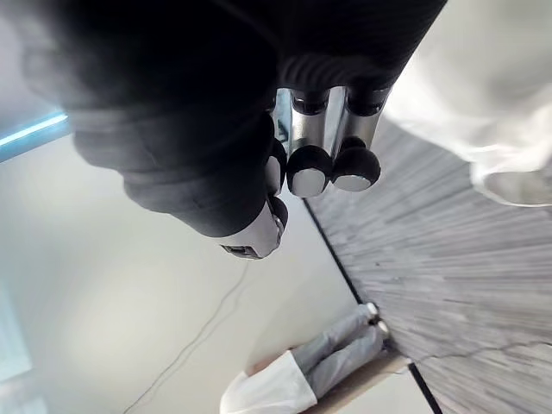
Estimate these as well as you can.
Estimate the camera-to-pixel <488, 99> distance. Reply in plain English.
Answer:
0.20 metres.
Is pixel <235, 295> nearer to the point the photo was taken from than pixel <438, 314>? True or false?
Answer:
false
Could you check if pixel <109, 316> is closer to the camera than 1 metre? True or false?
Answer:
false
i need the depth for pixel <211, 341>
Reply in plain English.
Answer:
I'd estimate 1.98 metres.
